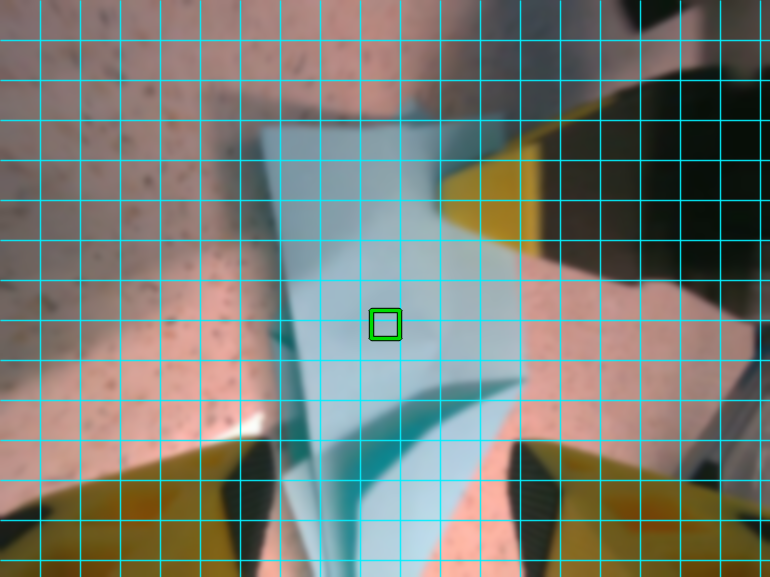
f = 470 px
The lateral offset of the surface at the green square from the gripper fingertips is 0.2cm left.
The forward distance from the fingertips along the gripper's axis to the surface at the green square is 7.0cm.
